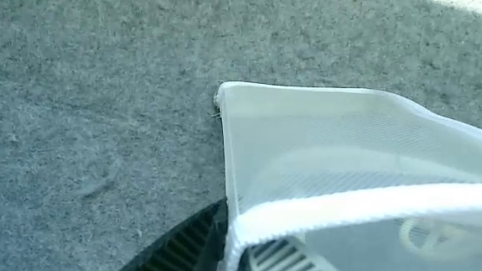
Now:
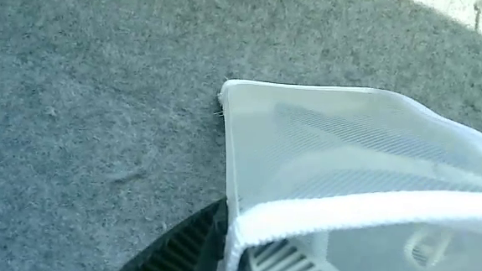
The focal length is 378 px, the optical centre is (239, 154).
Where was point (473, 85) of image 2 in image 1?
[428, 44]
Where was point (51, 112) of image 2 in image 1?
[12, 138]
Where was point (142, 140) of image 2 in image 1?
[106, 152]
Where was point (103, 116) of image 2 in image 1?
[64, 134]
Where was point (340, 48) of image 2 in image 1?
[289, 29]
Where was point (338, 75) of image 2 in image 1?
[291, 56]
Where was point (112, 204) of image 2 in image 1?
[86, 219]
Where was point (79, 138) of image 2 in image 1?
[43, 159]
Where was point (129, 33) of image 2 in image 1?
[77, 48]
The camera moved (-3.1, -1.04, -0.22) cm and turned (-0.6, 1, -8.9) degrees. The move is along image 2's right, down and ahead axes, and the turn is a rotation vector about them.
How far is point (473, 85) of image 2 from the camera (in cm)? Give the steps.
In image 1: (428, 44)
Lens distortion: small
Without the rotation = (428, 44) rotated by (0.6, -1, 8.9) degrees = (435, 71)
Parallax in x = 435 − 473 = -38 px
Pixels from centre = 435 − 239 = 196 px
Depth = (focal length × move right − pixels from centre × move ahead) / parallax = (378 × (-3.1) − 196 × (-0.22)) / (-38) = (-1171.8 − (-43.12)) / (-38) = -1128.68 / (-38) = 29.7 cm
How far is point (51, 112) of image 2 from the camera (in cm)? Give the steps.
In image 1: (12, 138)
Lens distortion: small
Without the rotation = (12, 138) rotated by (0.6, -1, 8.9) degrees = (8, 98)
Parallax in x = 8 − 51 = -43 px
Pixels from centre = 8 − 239 = -231 px
Depth = (focal length × move right − pixels from centre × move ahead) / parallax = (378 × (-3.1) − (-231) × (-0.22)) / (-43) = (-1171.8 − 50.82) / (-43) = -1222.62 / (-43) = 28.4 cm
